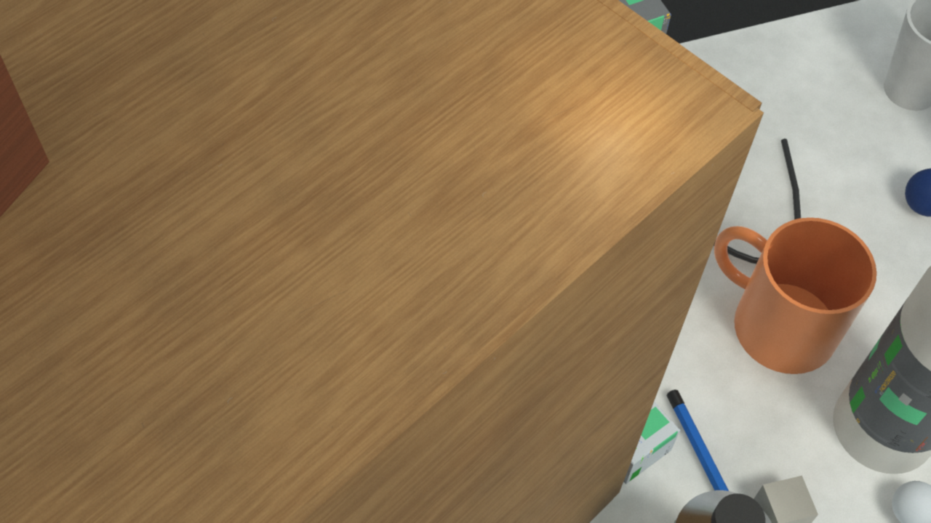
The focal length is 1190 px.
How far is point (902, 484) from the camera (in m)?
0.85
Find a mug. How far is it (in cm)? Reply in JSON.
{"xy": [808, 277], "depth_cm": 93.2}
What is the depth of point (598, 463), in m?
0.72
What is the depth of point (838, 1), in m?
2.42
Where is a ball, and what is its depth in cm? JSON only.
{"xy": [913, 503], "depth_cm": 82.7}
